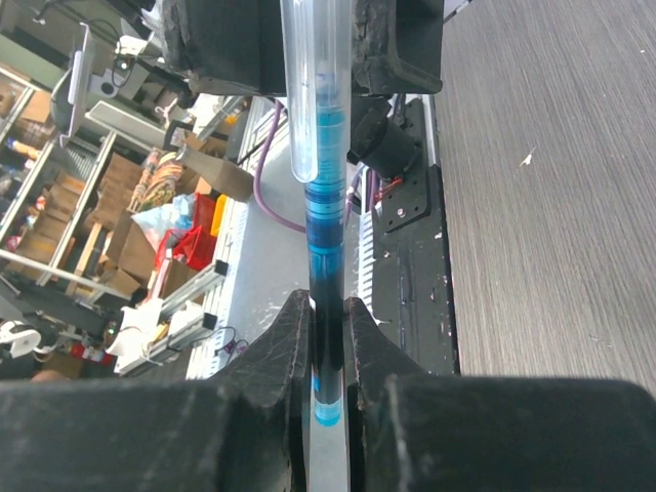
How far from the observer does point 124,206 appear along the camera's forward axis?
378.0 cm

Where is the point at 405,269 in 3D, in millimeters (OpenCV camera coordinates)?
(87, 26, 498)

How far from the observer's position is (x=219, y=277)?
2.888 ft

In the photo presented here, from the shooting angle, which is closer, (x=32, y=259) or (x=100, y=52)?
(x=100, y=52)

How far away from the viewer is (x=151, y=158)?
160.29 inches

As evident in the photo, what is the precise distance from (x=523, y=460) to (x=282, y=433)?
0.044m

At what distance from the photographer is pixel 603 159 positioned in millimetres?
369

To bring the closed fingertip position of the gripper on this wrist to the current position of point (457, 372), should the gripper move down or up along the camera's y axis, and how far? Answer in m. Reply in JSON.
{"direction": "down", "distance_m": 0.095}

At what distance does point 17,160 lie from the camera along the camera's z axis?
11.914 feet

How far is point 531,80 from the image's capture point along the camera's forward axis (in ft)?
1.543

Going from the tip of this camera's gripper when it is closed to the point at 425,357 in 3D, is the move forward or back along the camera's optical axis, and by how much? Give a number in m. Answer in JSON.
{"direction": "forward", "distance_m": 0.278}

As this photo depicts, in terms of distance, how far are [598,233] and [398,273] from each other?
0.211m

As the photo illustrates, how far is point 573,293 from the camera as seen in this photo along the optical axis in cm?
34.2

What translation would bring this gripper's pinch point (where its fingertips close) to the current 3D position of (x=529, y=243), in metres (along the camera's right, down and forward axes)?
(0.180, -0.022, 0.242)

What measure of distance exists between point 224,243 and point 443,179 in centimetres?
57.6

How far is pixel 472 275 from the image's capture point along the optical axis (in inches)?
16.75

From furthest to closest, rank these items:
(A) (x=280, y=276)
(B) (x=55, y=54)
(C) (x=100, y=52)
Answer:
(B) (x=55, y=54) → (C) (x=100, y=52) → (A) (x=280, y=276)

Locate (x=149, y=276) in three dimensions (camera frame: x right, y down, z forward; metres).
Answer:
(-1.332, 0.226, 3.325)

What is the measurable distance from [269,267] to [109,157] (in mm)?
3908

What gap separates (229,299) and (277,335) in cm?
74.2

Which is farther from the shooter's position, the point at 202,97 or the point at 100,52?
the point at 202,97

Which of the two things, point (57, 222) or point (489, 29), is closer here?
point (489, 29)

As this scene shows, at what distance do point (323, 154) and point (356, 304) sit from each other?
5.0 centimetres

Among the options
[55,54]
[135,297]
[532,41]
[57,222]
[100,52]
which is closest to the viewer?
[532,41]

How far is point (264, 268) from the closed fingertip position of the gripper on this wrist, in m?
0.627

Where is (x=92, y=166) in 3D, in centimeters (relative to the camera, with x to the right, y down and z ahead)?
(-208.8, -70.5, 396.9)

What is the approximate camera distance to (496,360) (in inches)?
14.54
